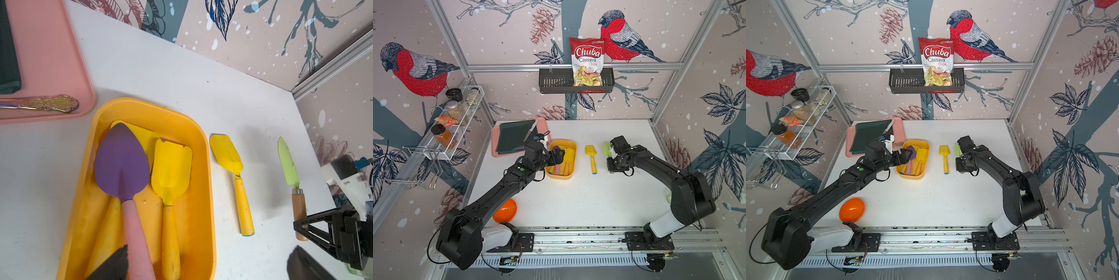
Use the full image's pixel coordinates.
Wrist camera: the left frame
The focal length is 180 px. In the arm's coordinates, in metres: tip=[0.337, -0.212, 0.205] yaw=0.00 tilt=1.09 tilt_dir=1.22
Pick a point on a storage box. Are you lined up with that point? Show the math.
Storage box: pixel (206, 196)
Where the gripper would land, going straight down: (141, 256)
Error right in the picture: about 0.081 m
Error up in the picture: about 0.075 m
Picture right, in the arm's axes = (cos(yaw), sin(yaw)) = (cos(0.00), sin(0.00)) = (1.000, 0.000)
Picture up, in the arm's axes = (-sin(yaw), cos(yaw)) = (0.000, 1.000)
Move = error right * picture right + error up * picture up = 0.081 * (1.000, 0.000) + 0.075 * (0.000, 1.000) = (0.081, 0.075) m
Target = tip + move = (0.337, -0.212) + (0.081, 0.075) = (0.418, -0.137) m
Distance to move = sqrt(0.081^2 + 0.075^2) = 0.110 m
Lined up (within 0.02 m)? 0.110 >= 0.02, so no
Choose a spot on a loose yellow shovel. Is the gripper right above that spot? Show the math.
Loose yellow shovel: pixel (227, 154)
Where the gripper would land, going straight down: (141, 256)
Error right in the picture: about 0.147 m
Error up in the picture: about 0.176 m
Picture right, in the arm's axes = (cos(yaw), sin(yaw)) = (cos(0.00), sin(0.00)) = (1.000, 0.000)
Picture up, in the arm's axes = (-sin(yaw), cos(yaw)) = (0.000, 1.000)
Move = error right * picture right + error up * picture up = 0.147 * (1.000, 0.000) + 0.176 * (0.000, 1.000) = (0.147, 0.176) m
Target = tip + move = (0.337, -0.212) + (0.147, 0.176) = (0.484, -0.036) m
Distance to move = sqrt(0.147^2 + 0.176^2) = 0.229 m
Lined up (within 0.02 m)? 0.229 >= 0.02, so no
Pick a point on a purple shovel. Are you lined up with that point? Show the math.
Purple shovel: pixel (122, 161)
Where the gripper would land, going straight down: (141, 256)
Error right in the picture: about -0.040 m
Error up in the picture: about 0.111 m
Picture right, in the arm's axes = (cos(yaw), sin(yaw)) = (cos(0.00), sin(0.00)) = (1.000, 0.000)
Picture up, in the arm's axes = (-sin(yaw), cos(yaw)) = (0.000, 1.000)
Move = error right * picture right + error up * picture up = -0.040 * (1.000, 0.000) + 0.111 * (0.000, 1.000) = (-0.040, 0.111) m
Target = tip + move = (0.337, -0.212) + (-0.040, 0.111) = (0.297, -0.101) m
Distance to move = sqrt((-0.040)^2 + 0.111^2) = 0.118 m
Lined up (within 0.02 m)? 0.118 >= 0.02, so no
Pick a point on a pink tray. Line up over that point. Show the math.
Pink tray: pixel (51, 54)
Where the gripper would land, going straight down: (141, 256)
Error right in the picture: about -0.170 m
Error up in the picture: about 0.253 m
Picture right, in the arm's axes = (cos(yaw), sin(yaw)) = (cos(0.00), sin(0.00)) = (1.000, 0.000)
Picture up, in the arm's axes = (-sin(yaw), cos(yaw)) = (0.000, 1.000)
Move = error right * picture right + error up * picture up = -0.170 * (1.000, 0.000) + 0.253 * (0.000, 1.000) = (-0.170, 0.253) m
Target = tip + move = (0.337, -0.212) + (-0.170, 0.253) = (0.167, 0.041) m
Distance to move = sqrt((-0.170)^2 + 0.253^2) = 0.305 m
Already lined up (within 0.02 m)? 0.305 >= 0.02, so no
